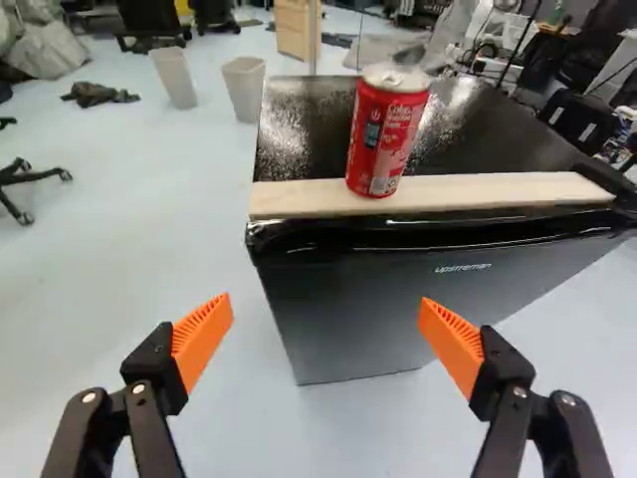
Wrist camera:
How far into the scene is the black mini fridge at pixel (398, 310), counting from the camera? 0.37 m
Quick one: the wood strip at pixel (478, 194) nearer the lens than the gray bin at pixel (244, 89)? Yes
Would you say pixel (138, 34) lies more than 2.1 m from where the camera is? Yes
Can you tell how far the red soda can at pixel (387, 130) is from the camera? 0.19 m
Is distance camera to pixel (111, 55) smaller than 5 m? Yes
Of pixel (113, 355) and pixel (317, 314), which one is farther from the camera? Pixel (113, 355)
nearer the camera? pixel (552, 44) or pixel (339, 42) Pixel (552, 44)
